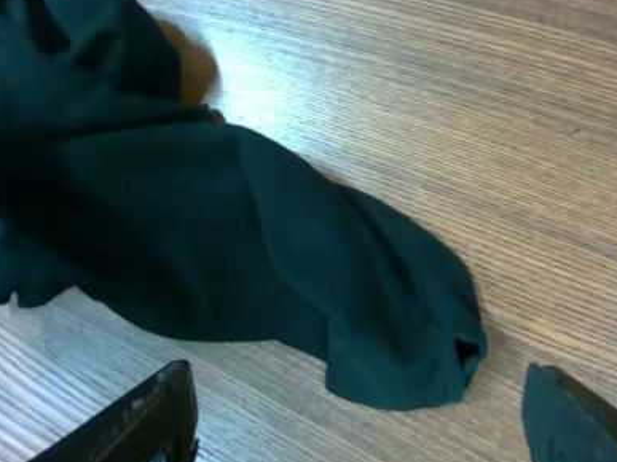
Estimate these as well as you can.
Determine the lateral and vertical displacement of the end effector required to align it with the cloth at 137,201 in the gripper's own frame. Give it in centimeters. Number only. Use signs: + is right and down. -12.6, 4.5
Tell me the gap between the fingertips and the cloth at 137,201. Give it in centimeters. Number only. 22.3
